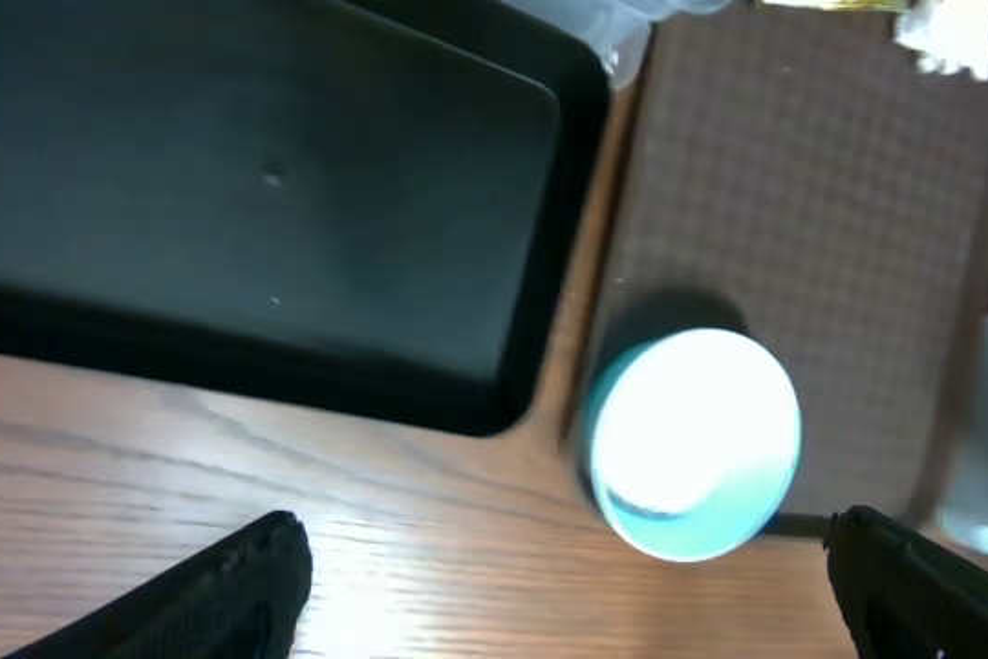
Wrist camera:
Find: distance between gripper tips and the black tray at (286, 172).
23.2 cm in a straight line.
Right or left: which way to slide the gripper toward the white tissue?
I'm going with right.
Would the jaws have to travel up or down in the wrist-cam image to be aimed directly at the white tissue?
Up from the camera's view.
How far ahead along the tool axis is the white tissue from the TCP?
33.4 cm from the fingertips.
